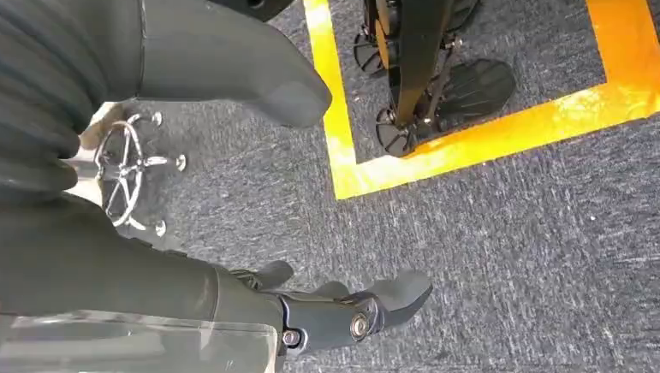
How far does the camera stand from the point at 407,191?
64.3 cm

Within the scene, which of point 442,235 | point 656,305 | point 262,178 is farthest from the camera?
point 262,178

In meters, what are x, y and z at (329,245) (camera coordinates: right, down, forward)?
(-0.002, 0.115, 0.728)

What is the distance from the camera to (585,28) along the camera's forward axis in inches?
20.10

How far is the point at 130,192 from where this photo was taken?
3.683ft

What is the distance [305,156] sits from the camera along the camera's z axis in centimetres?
78.4

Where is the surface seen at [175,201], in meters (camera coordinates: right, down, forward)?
(-0.425, 0.041, 1.022)

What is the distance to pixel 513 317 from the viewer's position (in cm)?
53.5

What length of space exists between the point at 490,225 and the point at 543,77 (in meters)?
0.23

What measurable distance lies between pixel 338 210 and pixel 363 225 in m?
0.06

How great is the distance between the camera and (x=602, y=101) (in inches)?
19.47

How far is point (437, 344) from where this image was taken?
594 millimetres

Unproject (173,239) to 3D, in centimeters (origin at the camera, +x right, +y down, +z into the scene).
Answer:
(-43.3, 14.6, 102.2)

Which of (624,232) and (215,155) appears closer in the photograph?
(624,232)

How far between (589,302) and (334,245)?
414 millimetres

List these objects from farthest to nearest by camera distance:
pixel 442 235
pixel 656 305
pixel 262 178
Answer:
pixel 262 178, pixel 442 235, pixel 656 305

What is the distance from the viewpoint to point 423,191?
2.057 feet

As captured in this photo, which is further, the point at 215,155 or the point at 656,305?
the point at 215,155

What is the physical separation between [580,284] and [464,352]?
0.20 meters

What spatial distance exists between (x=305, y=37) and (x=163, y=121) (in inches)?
20.46

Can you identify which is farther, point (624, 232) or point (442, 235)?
point (442, 235)

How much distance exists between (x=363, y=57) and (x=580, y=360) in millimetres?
590

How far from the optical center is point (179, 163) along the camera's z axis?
102.1 cm
